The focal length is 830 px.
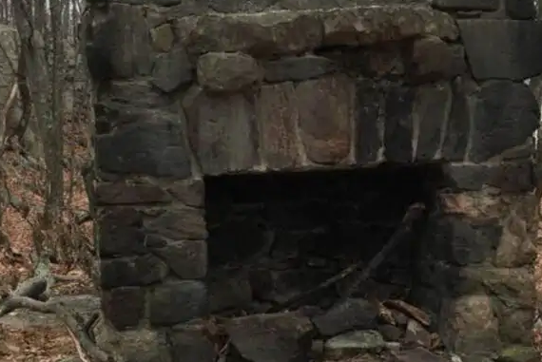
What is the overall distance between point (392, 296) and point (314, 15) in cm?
207

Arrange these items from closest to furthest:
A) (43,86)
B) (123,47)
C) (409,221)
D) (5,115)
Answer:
1. (123,47)
2. (409,221)
3. (5,115)
4. (43,86)

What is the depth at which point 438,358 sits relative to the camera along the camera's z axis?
439 cm

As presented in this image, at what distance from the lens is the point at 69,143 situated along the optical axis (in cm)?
1979

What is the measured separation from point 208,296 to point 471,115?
1808 millimetres

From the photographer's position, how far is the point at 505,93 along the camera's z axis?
4.59 m

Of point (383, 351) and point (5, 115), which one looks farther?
point (5, 115)

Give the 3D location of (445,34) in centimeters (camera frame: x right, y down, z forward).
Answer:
(95, -80, 449)

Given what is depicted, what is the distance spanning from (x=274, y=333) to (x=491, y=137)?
5.32 ft

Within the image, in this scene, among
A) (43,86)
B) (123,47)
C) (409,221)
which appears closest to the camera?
(123,47)

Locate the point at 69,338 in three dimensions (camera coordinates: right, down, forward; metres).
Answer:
(-1.47, 1.16, 6.18)

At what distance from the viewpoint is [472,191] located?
4623mm

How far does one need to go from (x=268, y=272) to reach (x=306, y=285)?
282 millimetres

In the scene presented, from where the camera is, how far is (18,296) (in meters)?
6.72

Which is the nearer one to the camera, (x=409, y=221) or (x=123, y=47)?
(x=123, y=47)

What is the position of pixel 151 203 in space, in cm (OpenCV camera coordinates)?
(-62, 12, 436)

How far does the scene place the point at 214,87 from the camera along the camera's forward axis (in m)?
4.31

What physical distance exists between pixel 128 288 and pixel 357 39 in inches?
69.8

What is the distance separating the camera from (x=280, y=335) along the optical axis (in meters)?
4.55

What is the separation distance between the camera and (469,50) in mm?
4543

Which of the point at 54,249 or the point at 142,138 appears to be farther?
the point at 54,249

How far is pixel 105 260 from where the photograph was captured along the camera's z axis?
14.3ft

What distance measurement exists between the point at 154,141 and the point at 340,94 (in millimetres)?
1025
